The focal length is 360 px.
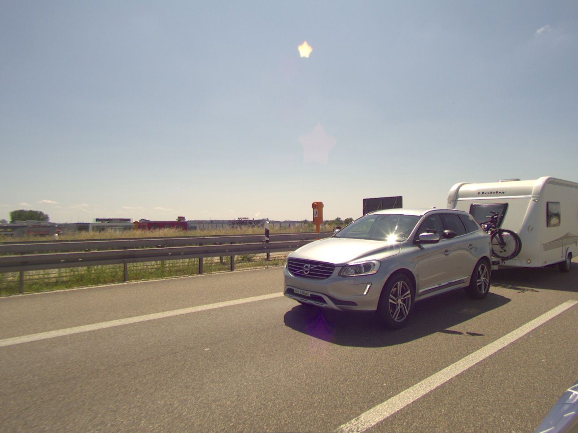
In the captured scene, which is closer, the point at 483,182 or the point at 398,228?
the point at 398,228

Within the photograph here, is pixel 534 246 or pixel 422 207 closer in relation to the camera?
pixel 422 207

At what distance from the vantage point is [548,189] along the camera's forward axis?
27.6 feet

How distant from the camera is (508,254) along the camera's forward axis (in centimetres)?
853

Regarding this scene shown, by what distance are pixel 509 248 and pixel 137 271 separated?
9.28 metres

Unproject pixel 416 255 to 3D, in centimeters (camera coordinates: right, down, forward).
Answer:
(180, 53, 508)

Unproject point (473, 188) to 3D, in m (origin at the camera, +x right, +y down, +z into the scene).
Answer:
(5.10, -0.76, 9.90)

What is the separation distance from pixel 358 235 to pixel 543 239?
4992 mm

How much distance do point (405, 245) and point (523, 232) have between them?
16.0 feet

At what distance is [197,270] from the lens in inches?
404

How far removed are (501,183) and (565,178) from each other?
165cm

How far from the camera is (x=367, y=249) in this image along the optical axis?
5150mm

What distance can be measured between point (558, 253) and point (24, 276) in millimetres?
12601

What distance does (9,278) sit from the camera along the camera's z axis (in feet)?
25.6

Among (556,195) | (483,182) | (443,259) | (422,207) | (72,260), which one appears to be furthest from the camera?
(483,182)

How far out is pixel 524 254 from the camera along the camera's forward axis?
27.3 ft

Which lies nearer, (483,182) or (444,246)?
(444,246)

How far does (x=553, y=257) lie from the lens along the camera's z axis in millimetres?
8713

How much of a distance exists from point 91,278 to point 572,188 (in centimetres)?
1295

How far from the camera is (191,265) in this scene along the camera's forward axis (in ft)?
34.7

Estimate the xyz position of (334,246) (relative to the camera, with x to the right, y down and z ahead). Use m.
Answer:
(0.71, 0.44, 5.58)

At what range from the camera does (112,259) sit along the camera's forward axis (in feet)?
27.1

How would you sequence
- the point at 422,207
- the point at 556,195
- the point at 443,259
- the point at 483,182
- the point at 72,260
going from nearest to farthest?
the point at 443,259 → the point at 422,207 → the point at 72,260 → the point at 556,195 → the point at 483,182
